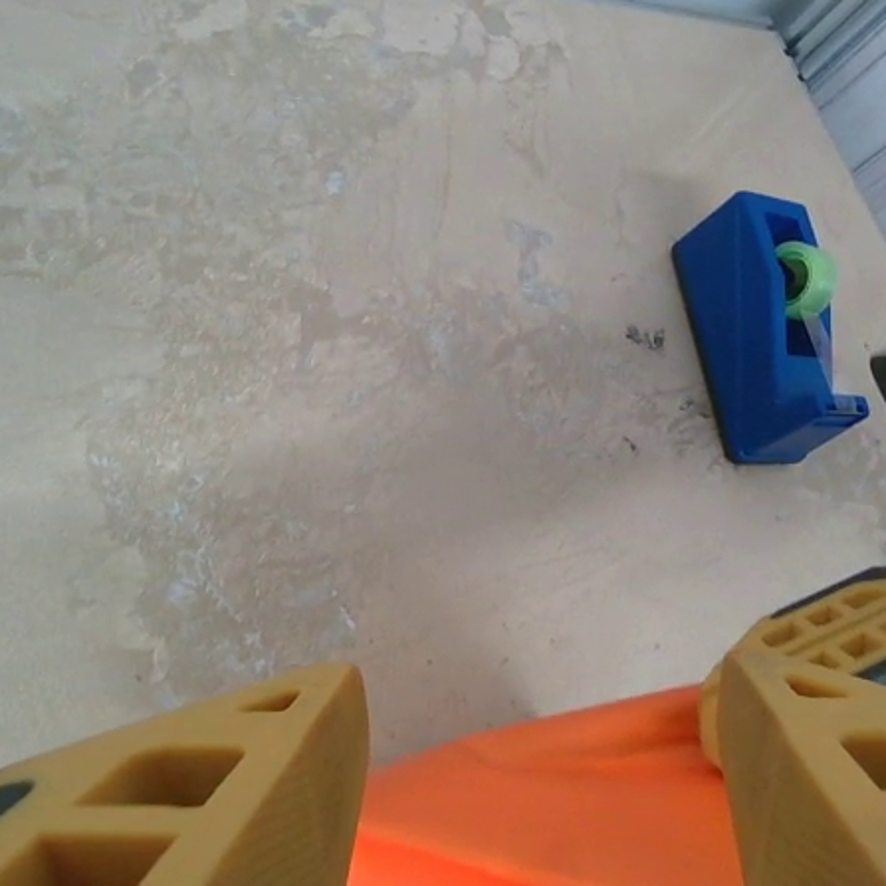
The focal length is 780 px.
Is the gripper going to be short of the green roll at x=805, y=282 even after moving 76 centimetres in the direction it points? Write 1 for yes and 0 for no.
=> 0
Horizontal alignment with the green roll at x=805, y=282 requires moving which way, left or right?
=> Right.
